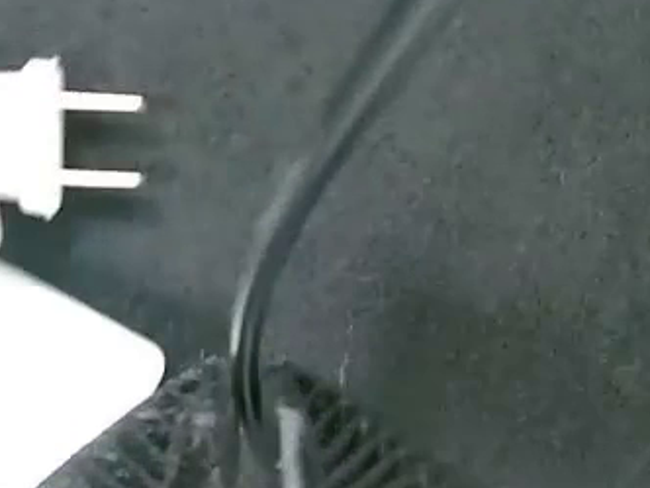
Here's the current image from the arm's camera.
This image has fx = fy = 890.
Question: Between the spot at pixel [128, 338] and the spot at pixel [615, 369], what's closest to the camera?
Answer: spot at pixel [128, 338]

Question: What distance is the spot at pixel [63, 114] from the camera at? Give it in meters. Just the number.
Answer: 0.155

Question: What's the distance from my viewpoint to the spot at pixel [124, 359]? Give it in meters. Just the number.
Answer: 0.143

Question: Estimate how far the spot at pixel [63, 114] lies from the spot at pixel [124, 359] in the physical scene. Give it in meters. Just the number.
Answer: 0.045

Question: i need the depth for the spot at pixel [155, 65]
Give it in meters. Just the number.
Answer: 0.157

Question: How far is the spot at pixel [304, 126] from me, looking through this camera? Give it in meters. Just the number.
Answer: 0.163

Question: Quick one: depth of the spot at pixel [466, 449]? Give it in meters. Just the number.
Answer: 0.176

